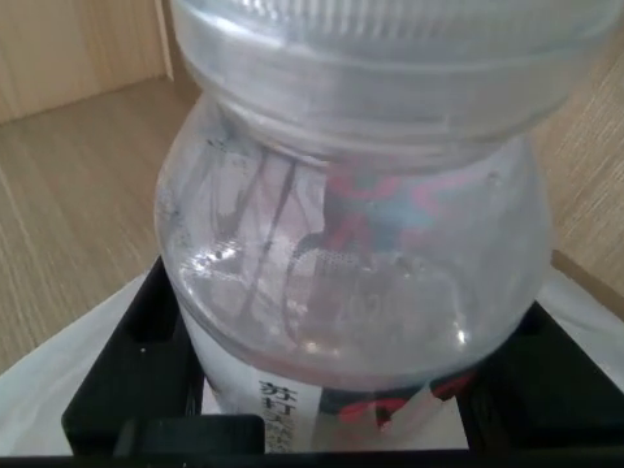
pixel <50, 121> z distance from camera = 41.7 centimeters.
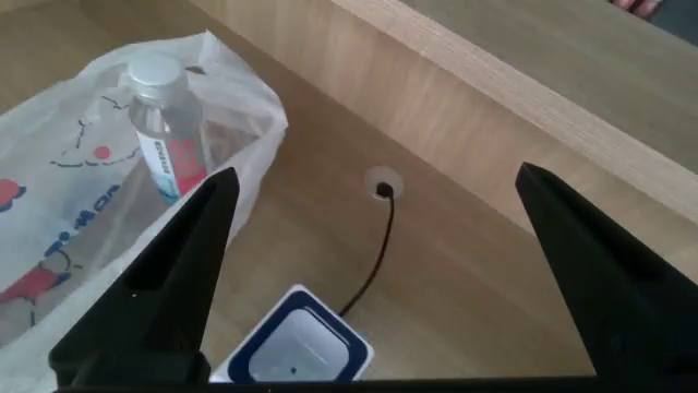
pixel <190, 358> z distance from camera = 6.2 centimeters.
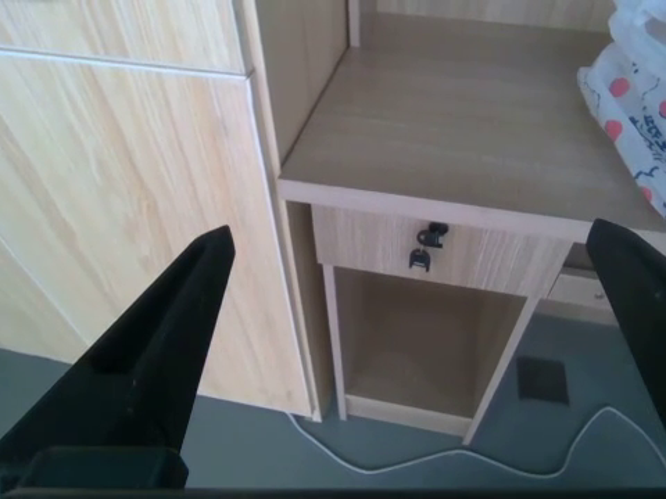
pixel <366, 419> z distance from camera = 104.4 centimeters.
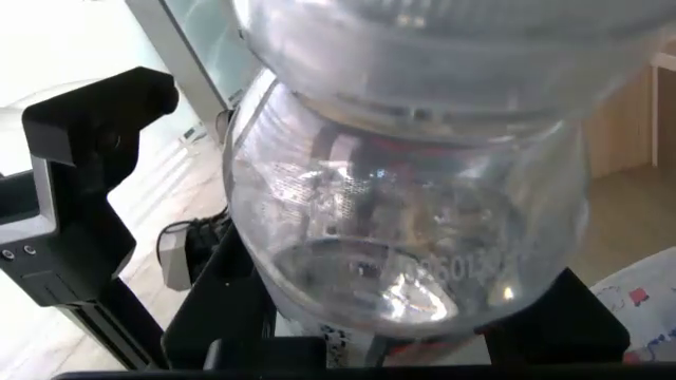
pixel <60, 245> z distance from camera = 23.5 centimeters.
